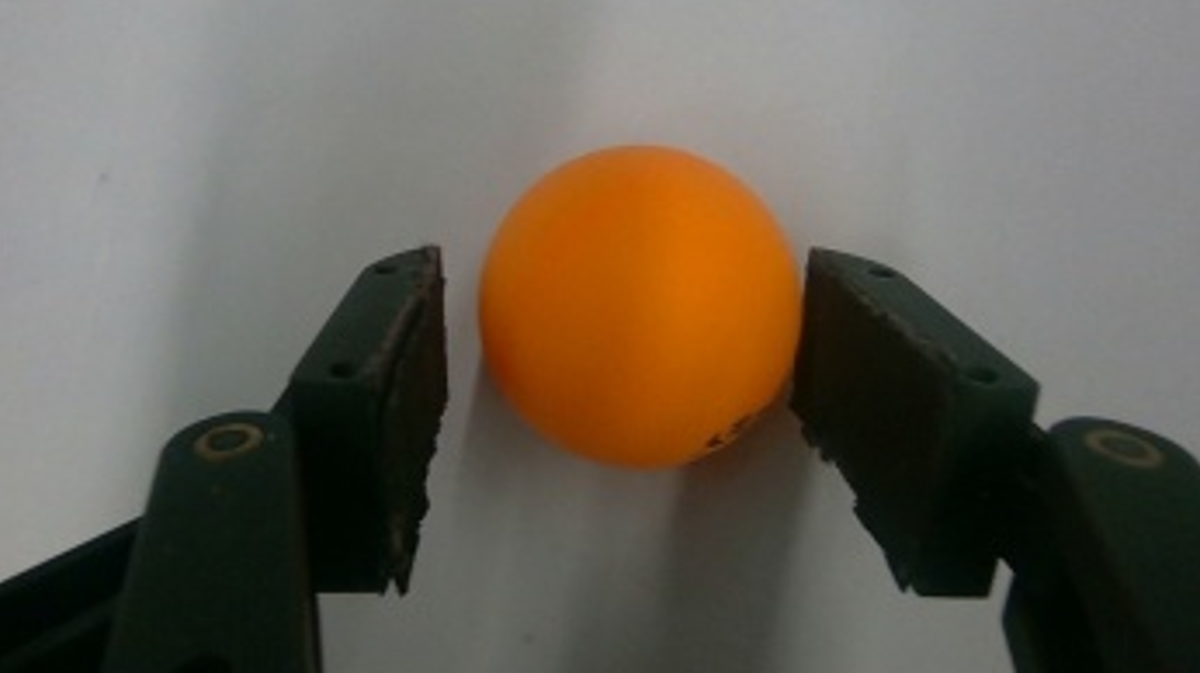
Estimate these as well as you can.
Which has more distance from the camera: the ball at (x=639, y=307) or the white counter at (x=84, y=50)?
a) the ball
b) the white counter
b) the white counter
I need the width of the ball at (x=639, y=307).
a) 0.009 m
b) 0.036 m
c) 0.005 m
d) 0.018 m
b) 0.036 m
